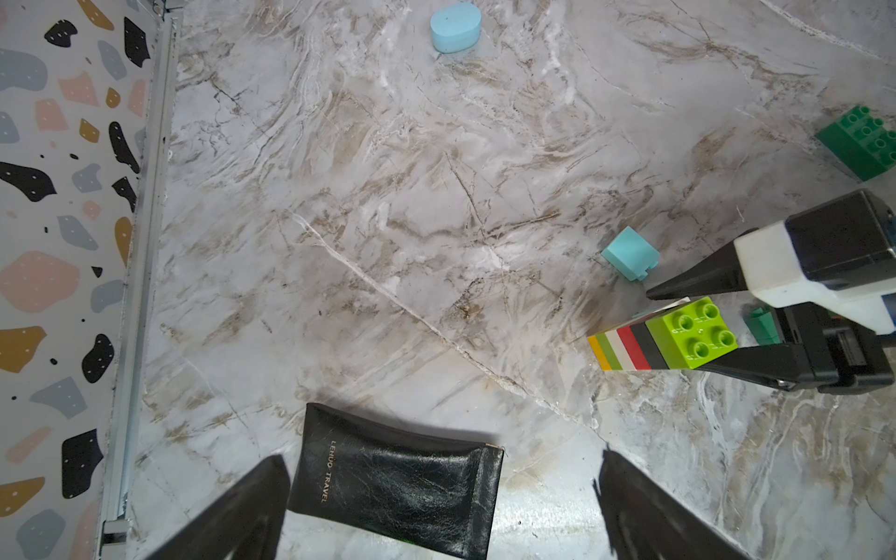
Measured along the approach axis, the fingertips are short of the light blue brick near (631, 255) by 227 millimetres.
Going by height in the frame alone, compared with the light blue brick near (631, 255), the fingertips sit lower.
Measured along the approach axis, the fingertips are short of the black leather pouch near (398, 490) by 105 millimetres.
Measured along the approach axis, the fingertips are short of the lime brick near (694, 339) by 91 millimetres.
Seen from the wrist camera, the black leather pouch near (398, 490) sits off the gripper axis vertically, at 173 millimetres down.
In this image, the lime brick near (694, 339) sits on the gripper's right.
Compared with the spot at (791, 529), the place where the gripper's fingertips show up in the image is higher.
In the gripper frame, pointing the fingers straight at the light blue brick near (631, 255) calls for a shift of 185 millimetres to the right and 21 millimetres down.
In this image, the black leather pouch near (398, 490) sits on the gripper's left.
